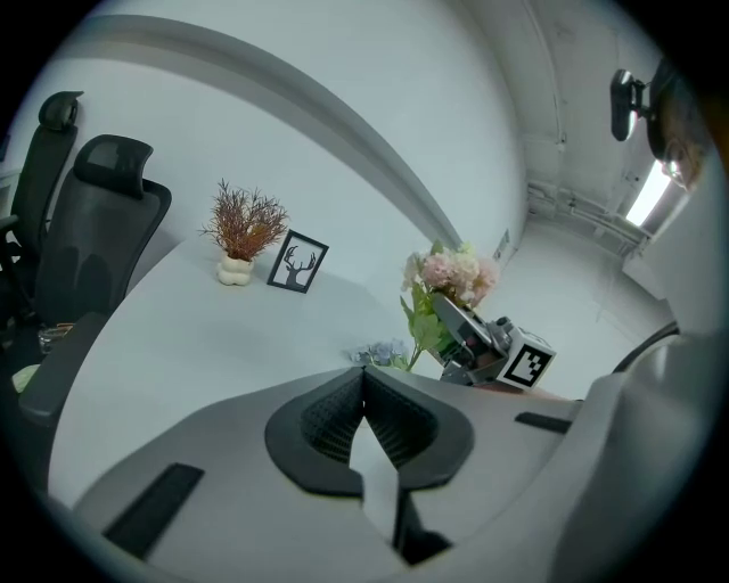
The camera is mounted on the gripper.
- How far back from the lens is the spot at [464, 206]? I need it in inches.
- about 44.4in
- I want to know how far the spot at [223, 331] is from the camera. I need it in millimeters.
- about 284mm
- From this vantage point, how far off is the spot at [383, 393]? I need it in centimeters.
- about 8.4cm
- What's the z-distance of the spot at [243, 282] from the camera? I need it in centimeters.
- about 44.4cm
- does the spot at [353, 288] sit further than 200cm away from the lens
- nope
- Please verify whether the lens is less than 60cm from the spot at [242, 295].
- yep
